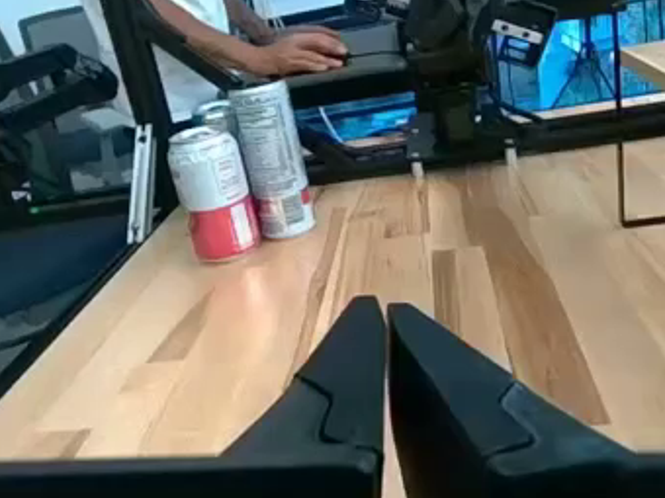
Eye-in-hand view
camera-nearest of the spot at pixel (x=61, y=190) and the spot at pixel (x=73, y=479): spot at pixel (x=73, y=479)
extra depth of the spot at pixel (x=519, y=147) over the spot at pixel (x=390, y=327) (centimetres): 63.4
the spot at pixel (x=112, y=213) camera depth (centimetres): 83.0
